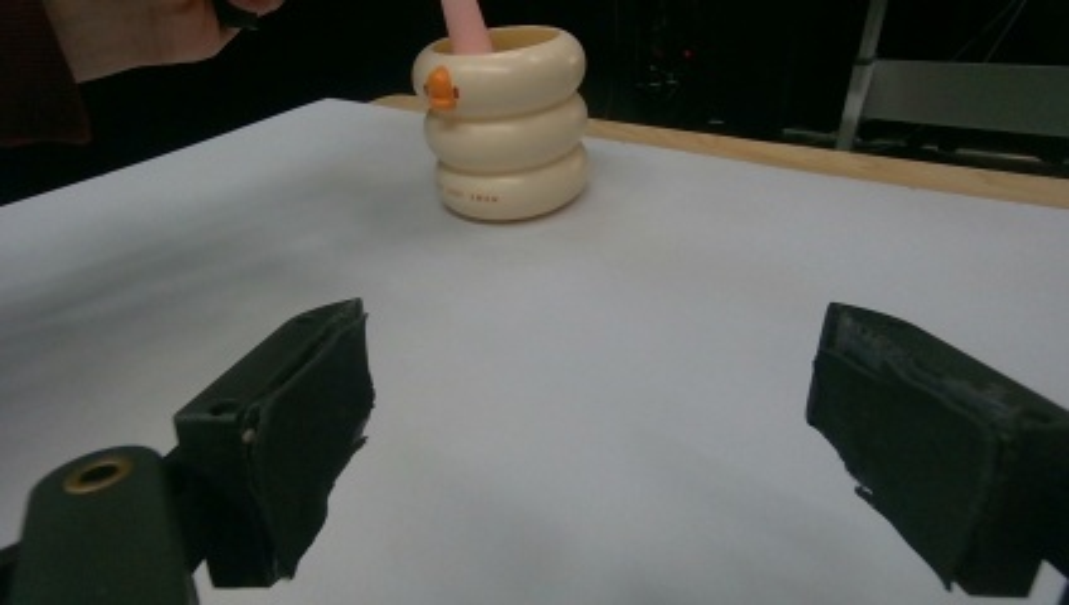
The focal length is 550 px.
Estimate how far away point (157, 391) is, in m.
0.24
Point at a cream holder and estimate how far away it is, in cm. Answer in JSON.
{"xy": [505, 107], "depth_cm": 29.8}
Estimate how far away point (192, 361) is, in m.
0.26
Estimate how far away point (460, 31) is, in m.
0.30
